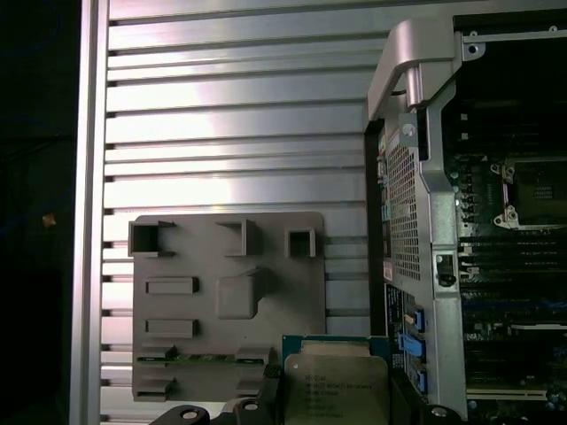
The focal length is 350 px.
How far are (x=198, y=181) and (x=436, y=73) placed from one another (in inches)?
10.78

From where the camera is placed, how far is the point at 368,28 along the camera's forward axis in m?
0.405

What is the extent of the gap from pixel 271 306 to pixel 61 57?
4.630 ft

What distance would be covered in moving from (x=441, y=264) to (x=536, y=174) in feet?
0.744

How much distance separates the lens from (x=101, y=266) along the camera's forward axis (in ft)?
1.350

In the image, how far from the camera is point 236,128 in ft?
1.344

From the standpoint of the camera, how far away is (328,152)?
0.398m

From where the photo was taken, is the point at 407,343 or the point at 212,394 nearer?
the point at 407,343

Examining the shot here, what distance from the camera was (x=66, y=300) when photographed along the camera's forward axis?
4.113ft

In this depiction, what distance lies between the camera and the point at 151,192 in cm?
41.4

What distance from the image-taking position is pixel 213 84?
416 millimetres

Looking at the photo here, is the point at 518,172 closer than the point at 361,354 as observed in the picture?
No

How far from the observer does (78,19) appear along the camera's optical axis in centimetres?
131.3

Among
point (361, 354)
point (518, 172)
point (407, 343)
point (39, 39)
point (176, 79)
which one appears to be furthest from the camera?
point (39, 39)

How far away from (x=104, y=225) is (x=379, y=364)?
37.5cm

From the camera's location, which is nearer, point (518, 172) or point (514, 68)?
point (514, 68)

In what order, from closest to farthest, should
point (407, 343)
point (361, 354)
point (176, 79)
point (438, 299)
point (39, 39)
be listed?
point (361, 354), point (438, 299), point (407, 343), point (176, 79), point (39, 39)

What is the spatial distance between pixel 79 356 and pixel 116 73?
1.114 feet

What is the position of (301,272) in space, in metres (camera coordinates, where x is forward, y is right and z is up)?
(0.385, 0.022, -0.060)

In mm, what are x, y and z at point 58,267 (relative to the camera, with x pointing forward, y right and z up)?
(1259, -807, -181)

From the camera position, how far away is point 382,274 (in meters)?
0.364

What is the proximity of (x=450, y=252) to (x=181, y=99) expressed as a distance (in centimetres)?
34.4

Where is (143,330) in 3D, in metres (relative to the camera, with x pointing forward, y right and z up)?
(0.386, -0.152, -0.125)
